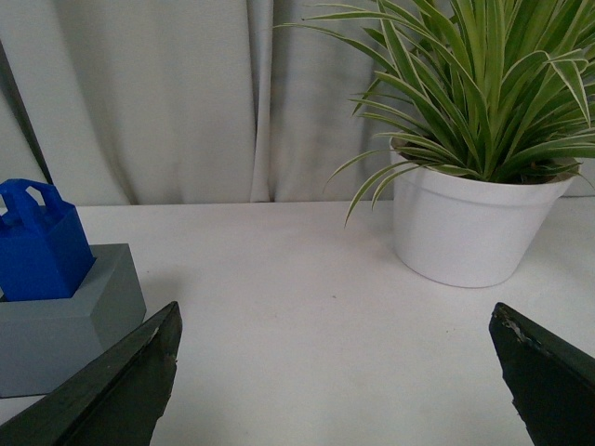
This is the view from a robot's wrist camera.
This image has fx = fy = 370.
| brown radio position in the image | Brown radio not visible |
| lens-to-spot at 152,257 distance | 45.5 centimetres |
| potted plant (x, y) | 474,218 |
